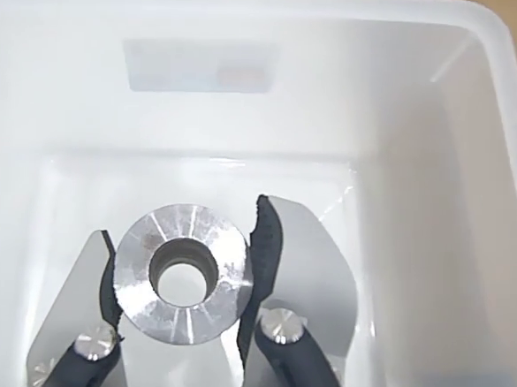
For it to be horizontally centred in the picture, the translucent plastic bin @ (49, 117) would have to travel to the right.
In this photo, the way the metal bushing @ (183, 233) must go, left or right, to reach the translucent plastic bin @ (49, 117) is left.
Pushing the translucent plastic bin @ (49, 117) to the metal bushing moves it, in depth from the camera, closer
